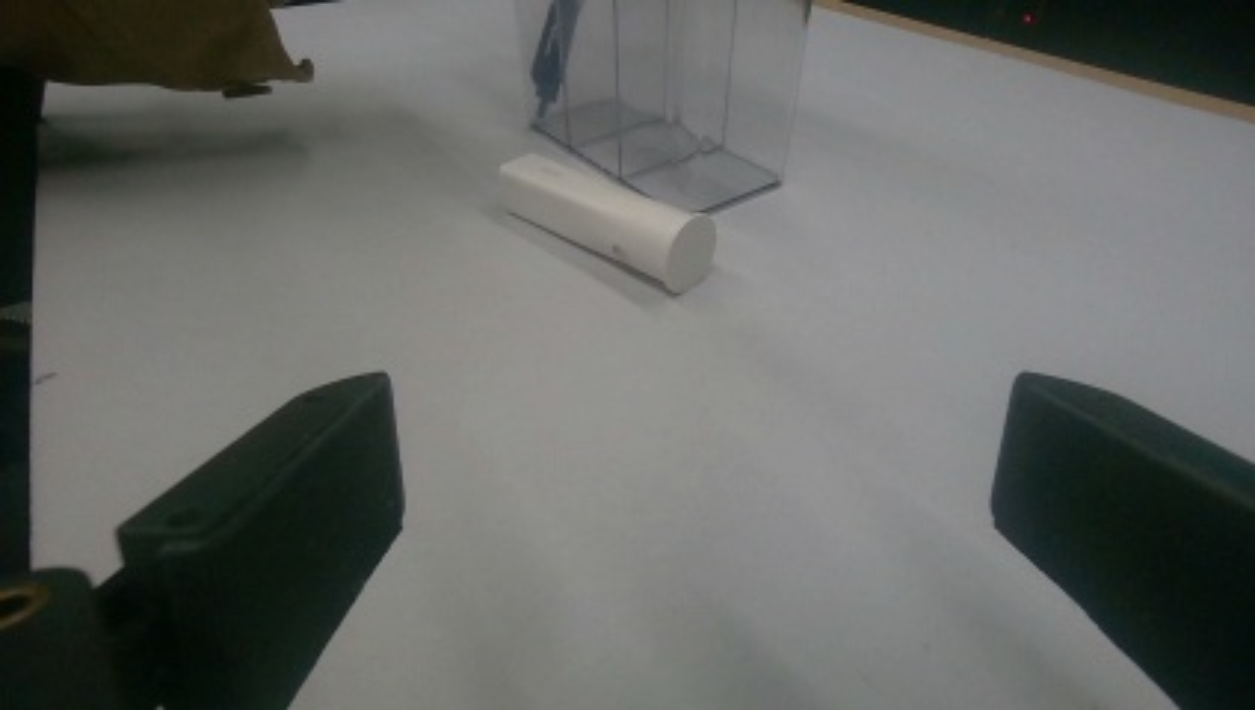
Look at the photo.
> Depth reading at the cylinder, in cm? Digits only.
21.3
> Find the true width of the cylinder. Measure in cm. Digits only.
2.3
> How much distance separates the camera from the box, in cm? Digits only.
22.8
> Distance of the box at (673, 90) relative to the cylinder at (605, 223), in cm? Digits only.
5.8
